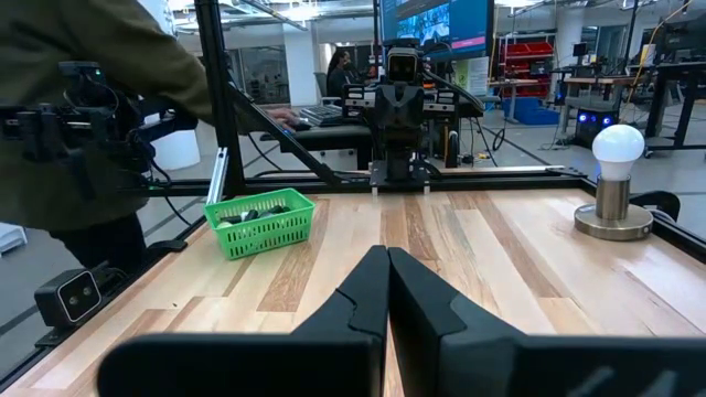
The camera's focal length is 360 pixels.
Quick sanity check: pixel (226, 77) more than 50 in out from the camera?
no
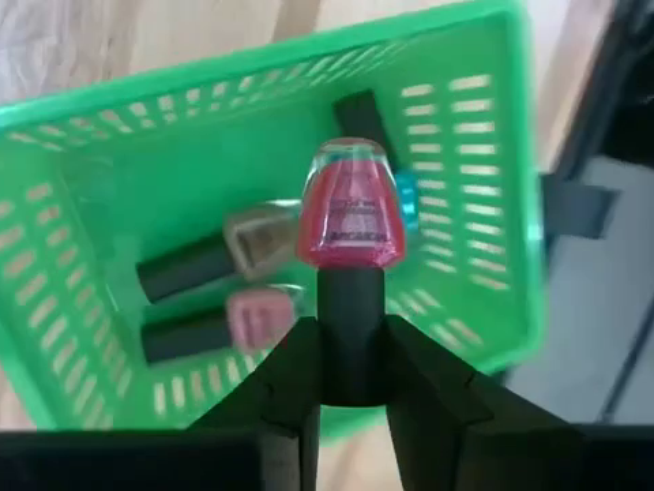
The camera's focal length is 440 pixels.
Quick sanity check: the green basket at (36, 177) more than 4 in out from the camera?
yes
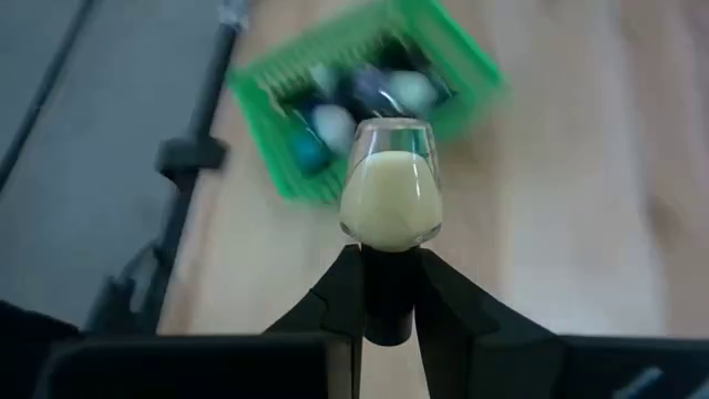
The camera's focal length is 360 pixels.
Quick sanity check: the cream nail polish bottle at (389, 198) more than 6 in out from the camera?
no
